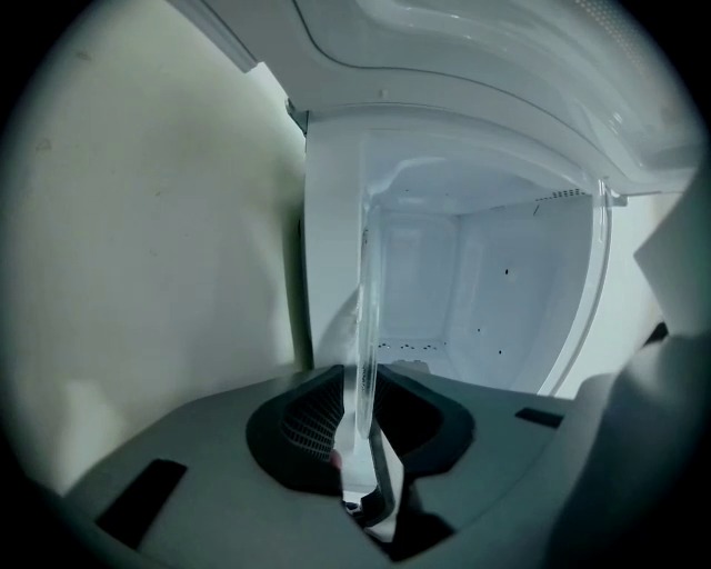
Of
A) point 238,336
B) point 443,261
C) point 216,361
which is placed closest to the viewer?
point 216,361

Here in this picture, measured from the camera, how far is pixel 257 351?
8.4 centimetres

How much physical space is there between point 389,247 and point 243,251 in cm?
25.5

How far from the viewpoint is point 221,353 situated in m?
0.07

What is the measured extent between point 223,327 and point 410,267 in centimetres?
28.5

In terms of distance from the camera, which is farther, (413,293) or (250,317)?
(413,293)

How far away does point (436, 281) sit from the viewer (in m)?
0.29

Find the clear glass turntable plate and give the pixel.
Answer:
[366, 311]

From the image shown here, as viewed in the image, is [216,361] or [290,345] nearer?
[216,361]

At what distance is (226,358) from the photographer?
0.07 metres

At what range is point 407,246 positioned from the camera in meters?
0.29

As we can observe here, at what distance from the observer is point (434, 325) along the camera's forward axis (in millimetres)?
313

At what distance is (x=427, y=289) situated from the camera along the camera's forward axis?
0.994ft

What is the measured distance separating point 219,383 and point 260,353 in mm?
29

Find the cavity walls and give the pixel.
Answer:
(477, 290)

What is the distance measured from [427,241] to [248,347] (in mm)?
291

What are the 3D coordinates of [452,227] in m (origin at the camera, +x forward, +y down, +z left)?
(0.258, -0.097, -0.165)

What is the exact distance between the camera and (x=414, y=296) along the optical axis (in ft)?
1.03

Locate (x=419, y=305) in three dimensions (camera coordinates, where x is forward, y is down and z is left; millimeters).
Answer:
(316, 42, -123)
